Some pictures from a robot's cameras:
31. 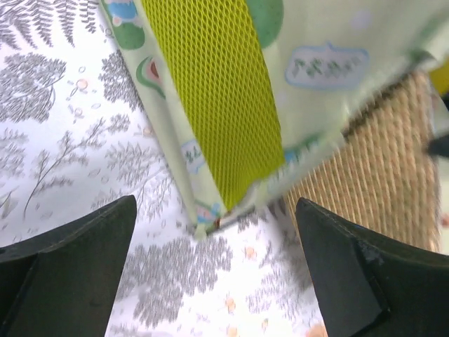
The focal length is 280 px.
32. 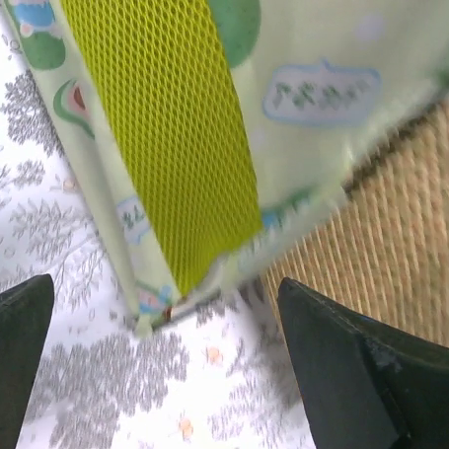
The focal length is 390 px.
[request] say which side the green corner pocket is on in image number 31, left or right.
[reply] left
